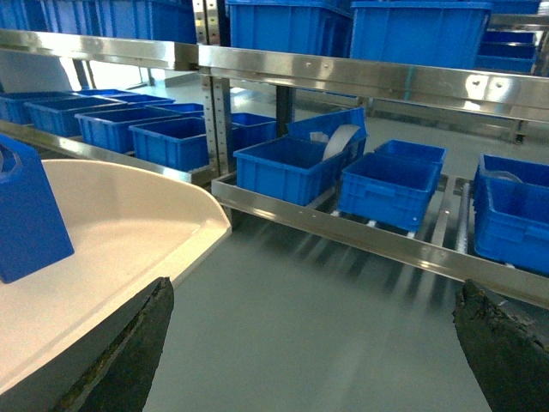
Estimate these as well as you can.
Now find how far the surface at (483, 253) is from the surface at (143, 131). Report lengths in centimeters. Around 149.9 centimeters
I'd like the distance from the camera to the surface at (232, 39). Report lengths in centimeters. Around 118.9 centimeters
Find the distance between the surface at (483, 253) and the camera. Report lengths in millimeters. Around 1115 millimeters
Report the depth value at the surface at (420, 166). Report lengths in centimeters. Around 152.0 centimeters
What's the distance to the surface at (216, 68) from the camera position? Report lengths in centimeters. Around 123.8 centimeters
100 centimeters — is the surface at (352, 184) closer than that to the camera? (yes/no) No
